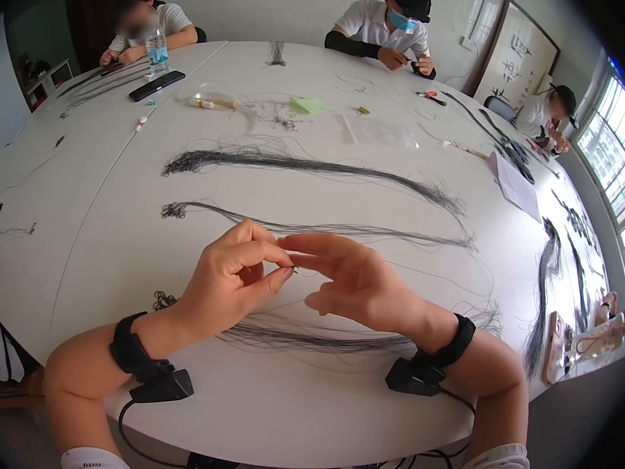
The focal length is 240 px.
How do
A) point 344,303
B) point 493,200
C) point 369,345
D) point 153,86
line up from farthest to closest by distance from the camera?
point 153,86 > point 493,200 > point 369,345 > point 344,303

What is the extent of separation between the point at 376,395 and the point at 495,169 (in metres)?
0.620

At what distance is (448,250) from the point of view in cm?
33.9

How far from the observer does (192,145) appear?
0.350 m

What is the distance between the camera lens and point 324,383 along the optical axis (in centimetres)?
22.3

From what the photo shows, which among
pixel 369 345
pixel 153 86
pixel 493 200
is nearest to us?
pixel 369 345

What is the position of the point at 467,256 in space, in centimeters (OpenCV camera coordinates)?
(26.2, 3.6, 33.9)

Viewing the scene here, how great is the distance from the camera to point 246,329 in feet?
0.788

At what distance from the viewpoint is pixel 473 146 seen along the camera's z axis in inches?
21.58

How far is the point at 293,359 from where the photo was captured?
0.234 meters

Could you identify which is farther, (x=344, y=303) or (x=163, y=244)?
(x=163, y=244)

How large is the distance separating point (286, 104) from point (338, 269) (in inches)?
14.73

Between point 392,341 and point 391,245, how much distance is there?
0.130 m

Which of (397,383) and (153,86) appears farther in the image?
(153,86)

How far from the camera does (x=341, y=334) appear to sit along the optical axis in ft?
0.833

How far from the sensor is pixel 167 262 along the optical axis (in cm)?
25.8

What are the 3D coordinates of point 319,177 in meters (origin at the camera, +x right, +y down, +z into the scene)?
(0.011, -0.085, 0.355)

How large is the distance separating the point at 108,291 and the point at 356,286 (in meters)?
0.300

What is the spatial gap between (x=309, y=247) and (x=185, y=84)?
0.595 meters

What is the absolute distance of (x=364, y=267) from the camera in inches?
7.85

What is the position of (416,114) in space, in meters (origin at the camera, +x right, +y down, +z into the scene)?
(0.284, -0.316, 0.536)

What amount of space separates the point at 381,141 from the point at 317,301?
1.172 feet
